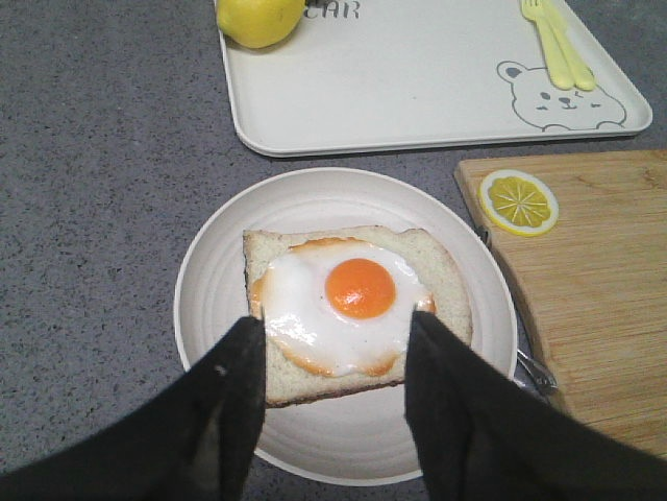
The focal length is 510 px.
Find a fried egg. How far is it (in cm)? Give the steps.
Pixel: (339, 297)
Endpoints: (282, 255), (399, 354)
Apparent span = sqrt((399 - 282)^2 + (354 - 255)^2) = 153 px
Real span: about 8.9 cm
Distance from the camera = focal length * real span / apparent span = 510 * 8.9 / 153 = 29.7 cm
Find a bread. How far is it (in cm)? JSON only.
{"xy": [290, 385], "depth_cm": 27.3}
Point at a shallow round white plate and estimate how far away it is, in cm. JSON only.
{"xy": [348, 440], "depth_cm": 27.6}
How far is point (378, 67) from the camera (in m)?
0.46
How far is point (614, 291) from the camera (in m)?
0.34
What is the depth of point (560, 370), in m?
0.30
